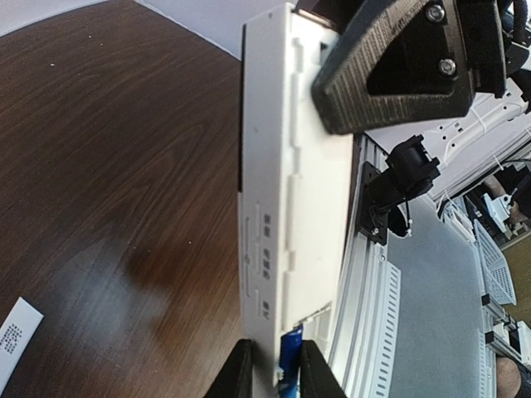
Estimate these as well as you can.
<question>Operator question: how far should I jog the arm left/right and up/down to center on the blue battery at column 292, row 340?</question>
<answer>right 5 millimeters, up 13 millimeters</answer>
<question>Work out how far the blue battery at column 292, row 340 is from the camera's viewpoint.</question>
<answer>roughly 83 millimeters</answer>
